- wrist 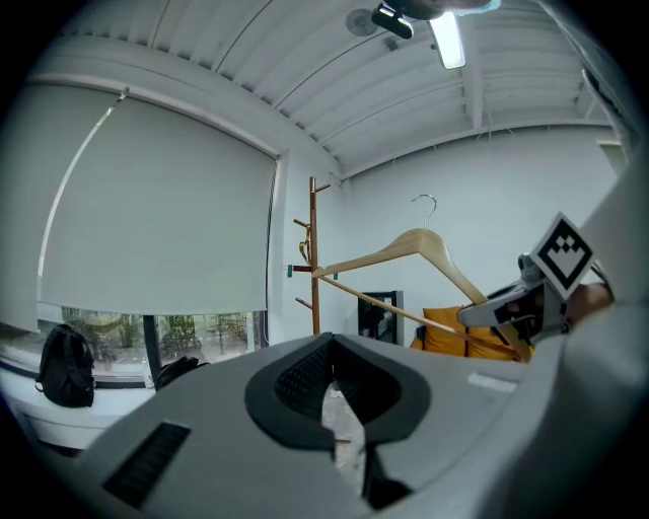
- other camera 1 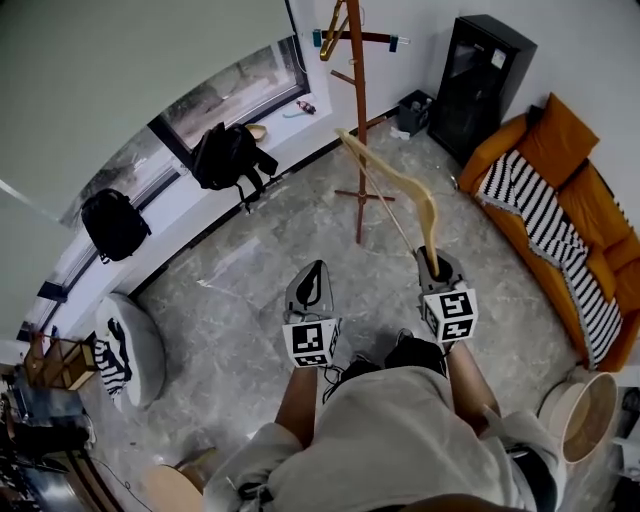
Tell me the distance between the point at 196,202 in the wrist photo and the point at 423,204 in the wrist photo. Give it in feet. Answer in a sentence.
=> The point at 423,204 in the wrist photo lies at a distance from the point at 196,202 in the wrist photo of about 7.2 ft.
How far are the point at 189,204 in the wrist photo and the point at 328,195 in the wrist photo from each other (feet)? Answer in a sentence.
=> The point at 189,204 in the wrist photo and the point at 328,195 in the wrist photo sit about 4.9 ft from each other.
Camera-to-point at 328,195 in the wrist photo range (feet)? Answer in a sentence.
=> The point at 328,195 in the wrist photo has a depth from the camera of 6.1 ft.
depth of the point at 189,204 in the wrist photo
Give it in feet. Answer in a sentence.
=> In camera coordinates, the point at 189,204 in the wrist photo has a depth of 2.8 ft.
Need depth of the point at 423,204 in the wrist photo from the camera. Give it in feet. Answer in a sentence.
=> The depth at the point at 423,204 in the wrist photo is 5.0 ft.
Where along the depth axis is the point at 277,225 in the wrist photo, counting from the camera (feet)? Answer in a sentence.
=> From the lens, the point at 277,225 in the wrist photo is about 4.4 ft away.
